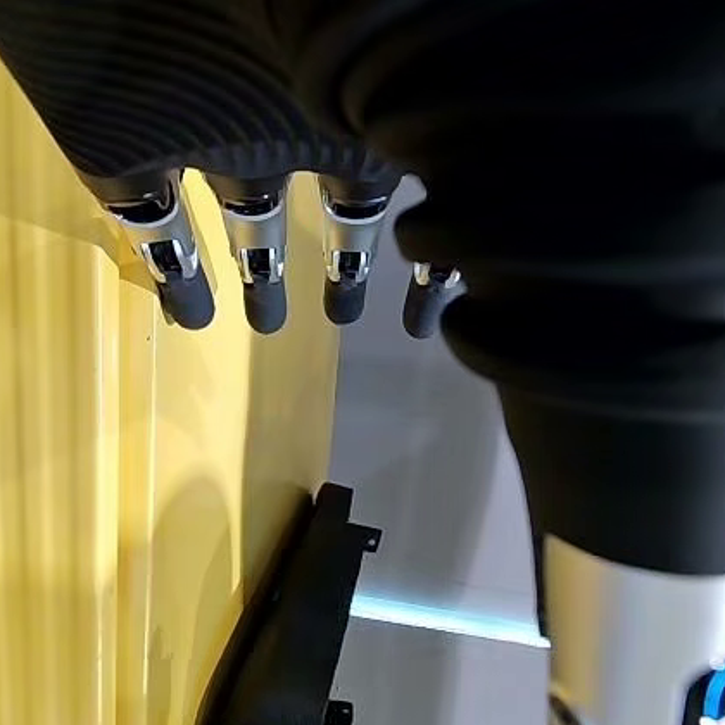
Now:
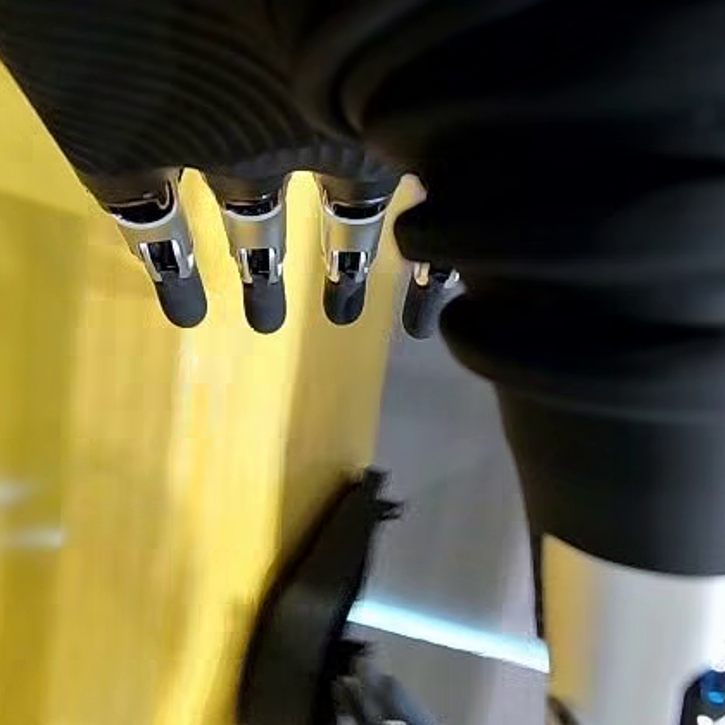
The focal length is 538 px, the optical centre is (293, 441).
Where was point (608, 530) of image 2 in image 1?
on the gripper
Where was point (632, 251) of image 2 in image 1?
on the gripper
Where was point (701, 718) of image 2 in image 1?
on the gripper
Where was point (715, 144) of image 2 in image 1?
on the gripper
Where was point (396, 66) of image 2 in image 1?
on the gripper
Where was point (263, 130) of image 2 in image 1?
on the gripper
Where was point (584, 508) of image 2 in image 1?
on the gripper
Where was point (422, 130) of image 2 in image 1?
on the gripper
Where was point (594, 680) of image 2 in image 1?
on the gripper
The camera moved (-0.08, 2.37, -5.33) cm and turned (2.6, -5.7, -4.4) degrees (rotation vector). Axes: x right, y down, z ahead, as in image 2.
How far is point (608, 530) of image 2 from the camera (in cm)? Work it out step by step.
Match in image 1: it moves with the camera, so can't triangulate
Depth ≈ 5.7 cm
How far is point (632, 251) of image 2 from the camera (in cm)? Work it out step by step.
Match in image 1: it moves with the camera, so can't triangulate
Depth ≈ 4.5 cm
